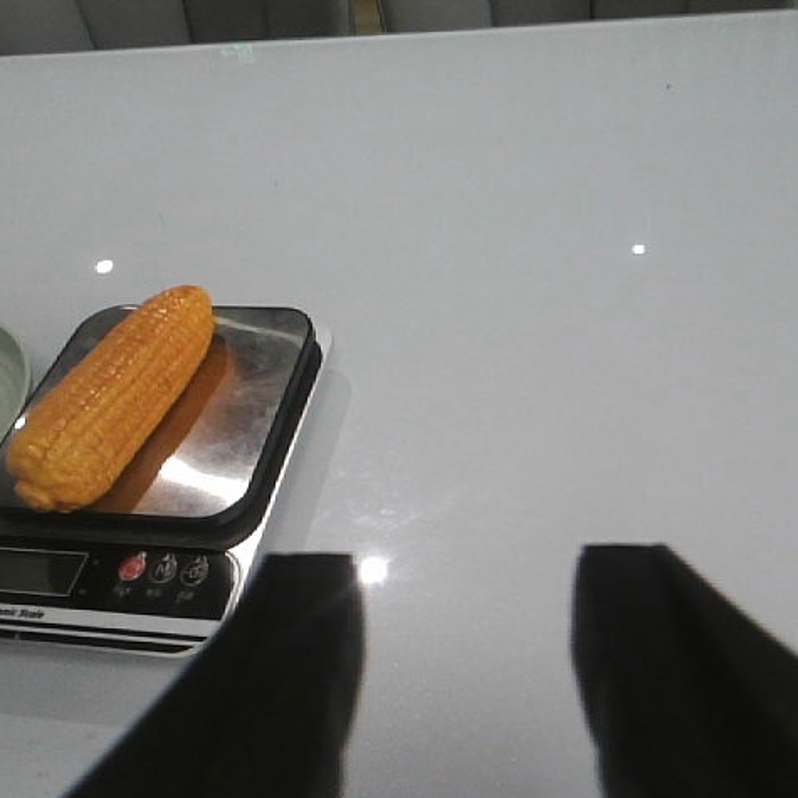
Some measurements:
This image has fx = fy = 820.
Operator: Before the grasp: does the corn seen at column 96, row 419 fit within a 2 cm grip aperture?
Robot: no
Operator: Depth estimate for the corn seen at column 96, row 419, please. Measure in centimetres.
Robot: 36.0
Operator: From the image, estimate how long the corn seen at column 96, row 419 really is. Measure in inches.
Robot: 5.0
